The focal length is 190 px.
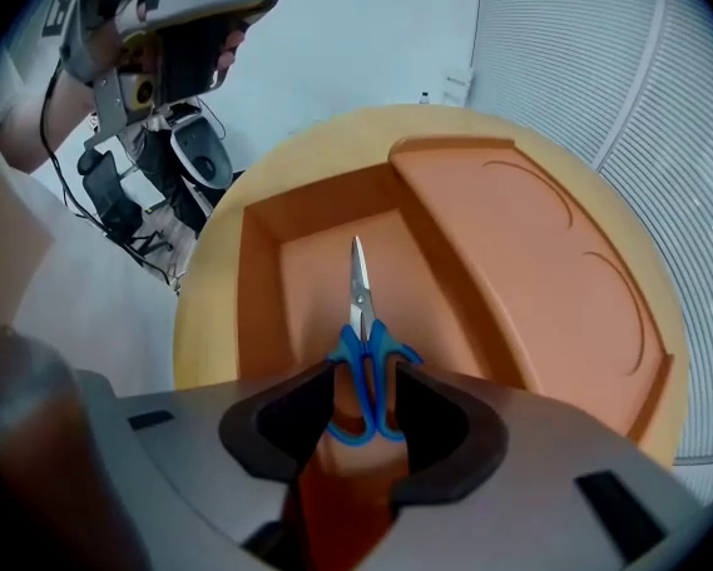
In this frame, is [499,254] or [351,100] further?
[351,100]

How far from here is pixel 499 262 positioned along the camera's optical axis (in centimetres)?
8.1

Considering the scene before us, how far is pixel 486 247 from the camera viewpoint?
0.280 feet

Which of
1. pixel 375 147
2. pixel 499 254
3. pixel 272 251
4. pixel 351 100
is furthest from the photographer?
pixel 351 100

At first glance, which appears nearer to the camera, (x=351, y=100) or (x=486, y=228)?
(x=486, y=228)

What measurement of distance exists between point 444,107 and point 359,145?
1.470 feet

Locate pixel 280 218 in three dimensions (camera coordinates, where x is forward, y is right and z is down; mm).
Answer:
(163, -71, -61)

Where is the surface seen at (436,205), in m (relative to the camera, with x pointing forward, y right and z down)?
(0.102, 0.048, -0.048)

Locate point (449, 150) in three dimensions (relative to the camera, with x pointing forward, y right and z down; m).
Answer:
(0.128, 0.079, -0.115)

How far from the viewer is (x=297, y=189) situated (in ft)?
0.47

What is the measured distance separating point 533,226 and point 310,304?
6.77 inches

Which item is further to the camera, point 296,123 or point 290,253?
point 296,123

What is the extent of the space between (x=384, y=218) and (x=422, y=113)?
1.491ft

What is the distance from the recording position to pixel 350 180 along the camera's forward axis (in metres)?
0.14

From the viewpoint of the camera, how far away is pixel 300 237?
7.29 inches

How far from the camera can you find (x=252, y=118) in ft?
3.86

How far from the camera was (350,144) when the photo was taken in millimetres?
273

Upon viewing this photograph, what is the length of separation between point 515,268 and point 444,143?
0.12 meters

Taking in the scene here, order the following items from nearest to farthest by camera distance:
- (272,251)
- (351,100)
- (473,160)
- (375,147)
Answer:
(473,160) < (272,251) < (375,147) < (351,100)

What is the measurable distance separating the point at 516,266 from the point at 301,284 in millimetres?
157

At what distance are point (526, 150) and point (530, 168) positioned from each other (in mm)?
333

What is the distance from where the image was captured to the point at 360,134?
29.4 centimetres

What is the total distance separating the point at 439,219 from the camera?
99 millimetres
